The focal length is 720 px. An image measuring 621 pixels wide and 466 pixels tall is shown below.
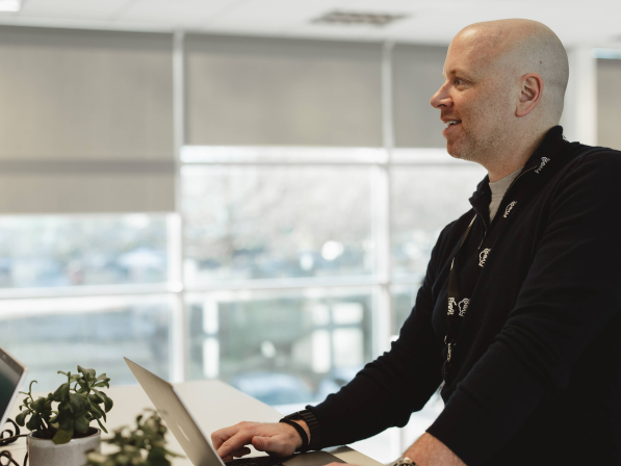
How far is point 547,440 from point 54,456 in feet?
2.93

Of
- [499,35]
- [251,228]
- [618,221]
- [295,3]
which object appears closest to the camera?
[618,221]

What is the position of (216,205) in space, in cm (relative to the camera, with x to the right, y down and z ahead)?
(-69, -20, 532)

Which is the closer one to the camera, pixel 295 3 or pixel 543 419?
pixel 543 419

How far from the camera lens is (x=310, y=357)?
18.3 ft

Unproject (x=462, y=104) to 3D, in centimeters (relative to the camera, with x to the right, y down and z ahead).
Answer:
(33, -28, 156)

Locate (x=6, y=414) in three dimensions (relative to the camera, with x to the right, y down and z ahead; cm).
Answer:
(-51, 31, 124)

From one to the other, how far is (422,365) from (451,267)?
0.89 feet

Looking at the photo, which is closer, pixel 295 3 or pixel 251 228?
pixel 295 3

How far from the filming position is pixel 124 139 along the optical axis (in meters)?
5.00

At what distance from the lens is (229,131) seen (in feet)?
17.1

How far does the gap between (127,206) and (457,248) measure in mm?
3714

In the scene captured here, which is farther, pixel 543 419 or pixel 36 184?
pixel 36 184

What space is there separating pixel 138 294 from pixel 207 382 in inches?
107

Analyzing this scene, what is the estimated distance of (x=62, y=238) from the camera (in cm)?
500

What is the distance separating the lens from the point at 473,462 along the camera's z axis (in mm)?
1179

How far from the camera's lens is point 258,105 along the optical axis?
5.27 metres

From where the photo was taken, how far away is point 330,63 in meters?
5.44

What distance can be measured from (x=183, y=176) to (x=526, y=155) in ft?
12.9

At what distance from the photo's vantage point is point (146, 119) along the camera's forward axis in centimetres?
506

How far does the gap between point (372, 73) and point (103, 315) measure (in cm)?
267

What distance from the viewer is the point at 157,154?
5.08m

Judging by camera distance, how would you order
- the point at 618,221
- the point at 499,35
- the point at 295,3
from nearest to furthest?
the point at 618,221 < the point at 499,35 < the point at 295,3
